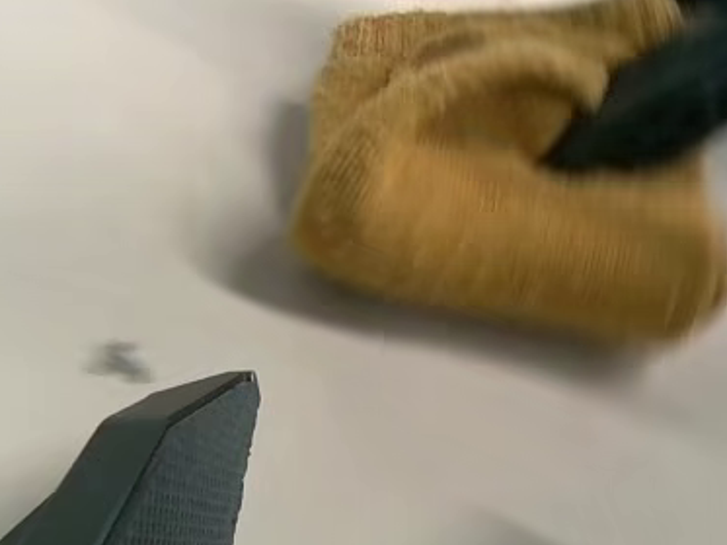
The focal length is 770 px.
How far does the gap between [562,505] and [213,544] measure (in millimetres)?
57

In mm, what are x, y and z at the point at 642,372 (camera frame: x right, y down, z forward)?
(55, 20, 144)

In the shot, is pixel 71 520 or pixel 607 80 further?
pixel 607 80

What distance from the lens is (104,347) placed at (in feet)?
0.367

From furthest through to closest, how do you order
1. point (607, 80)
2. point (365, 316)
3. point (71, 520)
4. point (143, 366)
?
point (607, 80) → point (365, 316) → point (143, 366) → point (71, 520)

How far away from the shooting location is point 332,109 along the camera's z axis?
0.499 ft

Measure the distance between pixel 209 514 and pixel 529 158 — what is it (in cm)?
10.1

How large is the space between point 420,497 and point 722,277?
7.4 centimetres

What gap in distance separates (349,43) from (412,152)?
0.135ft

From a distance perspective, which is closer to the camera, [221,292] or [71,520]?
[71,520]

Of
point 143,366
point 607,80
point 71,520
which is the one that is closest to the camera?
point 71,520

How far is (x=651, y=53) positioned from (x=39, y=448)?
0.136m

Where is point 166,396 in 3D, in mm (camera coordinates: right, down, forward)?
(-22, 14, 90)

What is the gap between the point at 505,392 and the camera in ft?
0.426

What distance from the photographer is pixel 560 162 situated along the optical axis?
0.513 ft

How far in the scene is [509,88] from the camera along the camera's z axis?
14.9 cm

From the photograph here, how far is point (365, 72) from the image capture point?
0.522 feet

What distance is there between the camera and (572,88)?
15.1cm

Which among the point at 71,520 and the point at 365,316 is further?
the point at 365,316

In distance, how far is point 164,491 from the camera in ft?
0.241

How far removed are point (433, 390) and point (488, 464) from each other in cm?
1.5

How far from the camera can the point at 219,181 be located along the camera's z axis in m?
0.143

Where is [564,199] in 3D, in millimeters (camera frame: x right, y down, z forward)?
(38, -14, 145)
